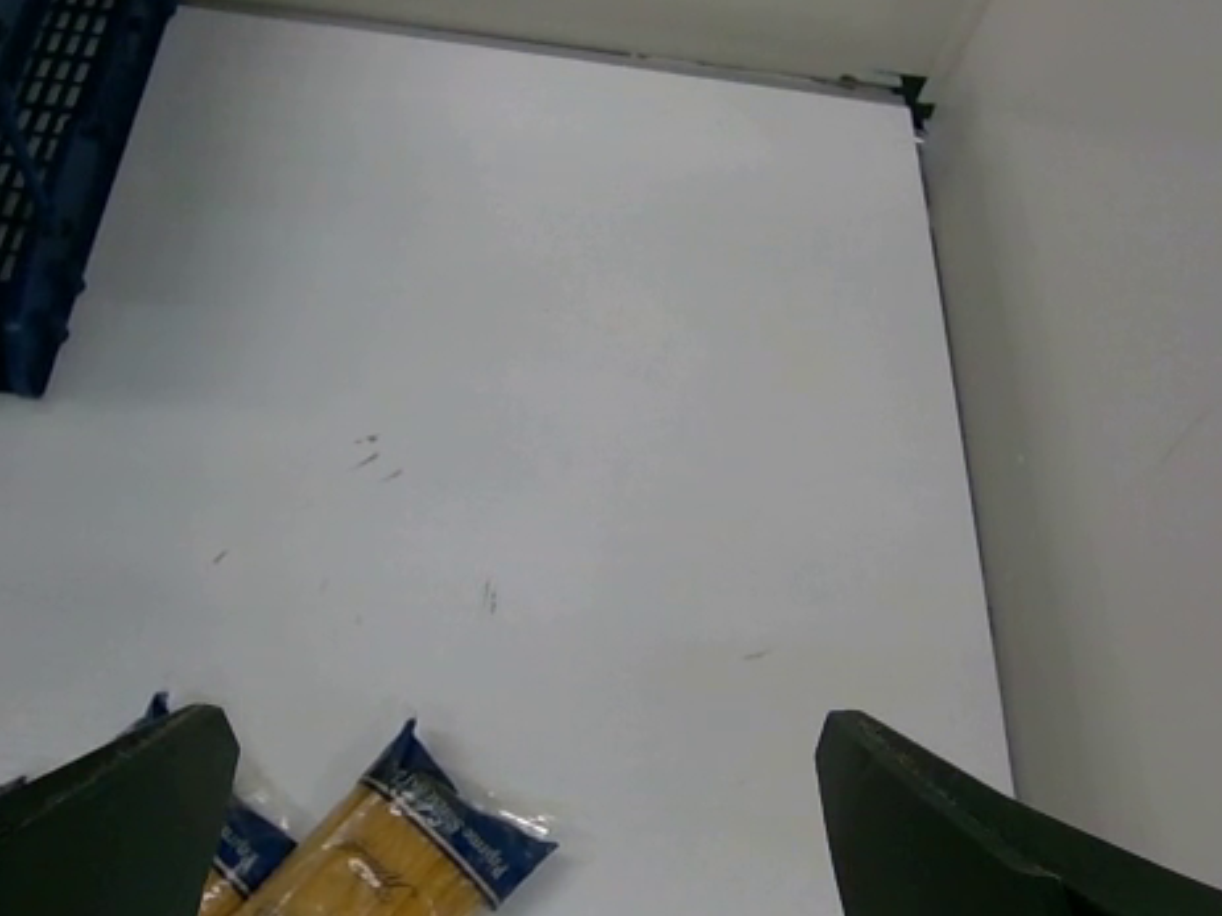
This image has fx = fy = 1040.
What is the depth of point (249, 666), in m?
0.434
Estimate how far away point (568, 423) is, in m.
0.506
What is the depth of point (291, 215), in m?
0.537
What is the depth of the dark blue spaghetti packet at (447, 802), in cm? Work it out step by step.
True span ≈ 7.1 cm
Opposite edges: (391, 748), (527, 878)
Span in the image = √((527 − 391)² + (878 − 748)²) = 188 px
Distance from the camera = focal length × true span / span in the image = 1040 × 7.1 / 188 = 39.3 cm
